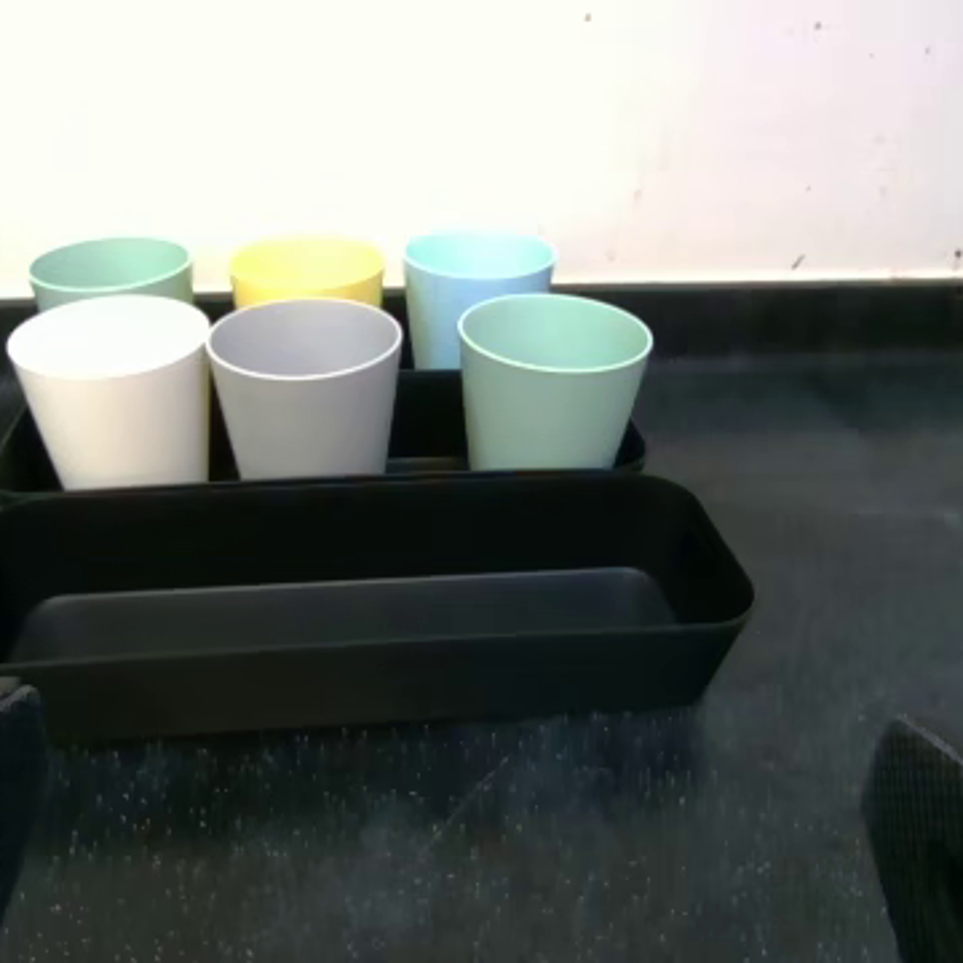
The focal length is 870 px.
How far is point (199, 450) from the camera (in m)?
0.35
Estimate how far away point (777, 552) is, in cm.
37.0
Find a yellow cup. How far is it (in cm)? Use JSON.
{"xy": [338, 263], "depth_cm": 42.9}
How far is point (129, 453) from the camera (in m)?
0.33
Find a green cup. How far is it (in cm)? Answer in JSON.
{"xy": [552, 346], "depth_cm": 37.1}
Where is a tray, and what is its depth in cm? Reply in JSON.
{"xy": [450, 597], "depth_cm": 34.2}
